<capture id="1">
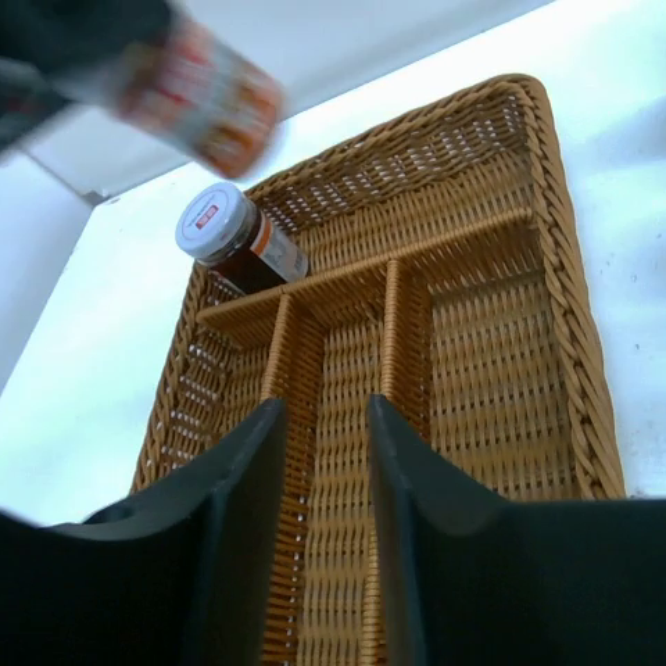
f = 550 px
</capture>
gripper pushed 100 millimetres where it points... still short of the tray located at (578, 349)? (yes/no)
No.
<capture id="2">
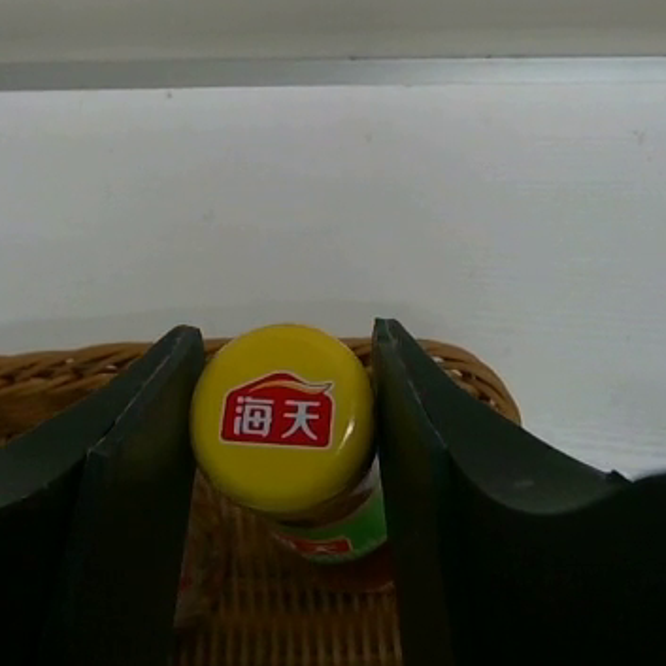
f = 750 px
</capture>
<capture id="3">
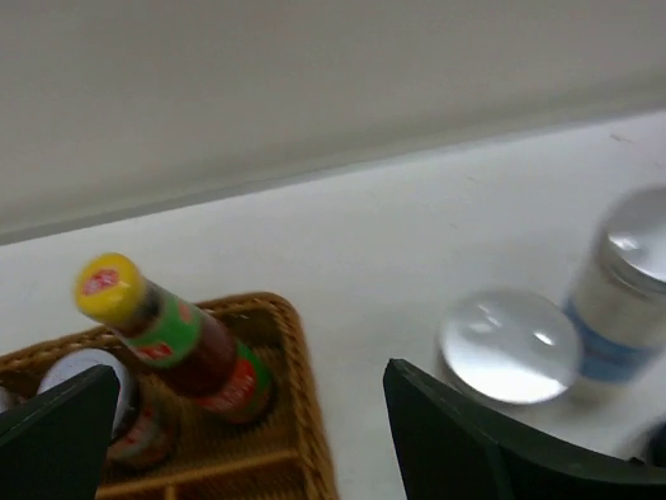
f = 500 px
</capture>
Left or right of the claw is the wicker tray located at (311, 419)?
Right.
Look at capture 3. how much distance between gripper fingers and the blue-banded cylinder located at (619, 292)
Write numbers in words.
One hundred ninety-nine millimetres.
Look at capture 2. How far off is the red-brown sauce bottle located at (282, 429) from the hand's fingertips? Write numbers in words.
Thirty-four millimetres.
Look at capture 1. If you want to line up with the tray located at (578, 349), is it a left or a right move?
Right.
